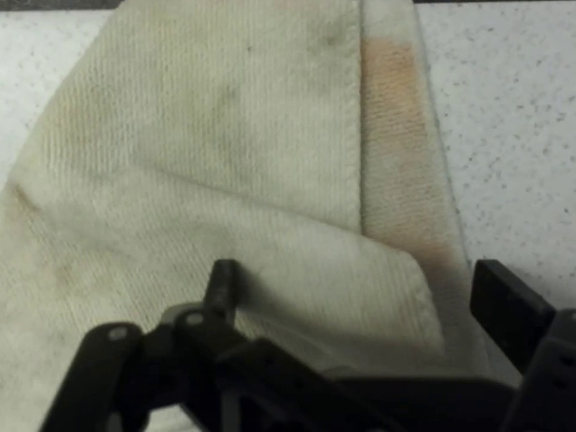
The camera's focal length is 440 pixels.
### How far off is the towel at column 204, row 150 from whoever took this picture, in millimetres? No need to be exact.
About 175 mm

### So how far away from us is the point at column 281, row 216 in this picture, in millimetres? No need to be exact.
About 164 mm

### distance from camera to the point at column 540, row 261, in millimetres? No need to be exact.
About 175 mm

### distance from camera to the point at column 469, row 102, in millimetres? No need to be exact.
About 170 mm

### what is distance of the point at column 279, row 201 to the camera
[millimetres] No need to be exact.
About 175 mm

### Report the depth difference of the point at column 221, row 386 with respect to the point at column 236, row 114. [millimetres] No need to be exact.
About -78 mm

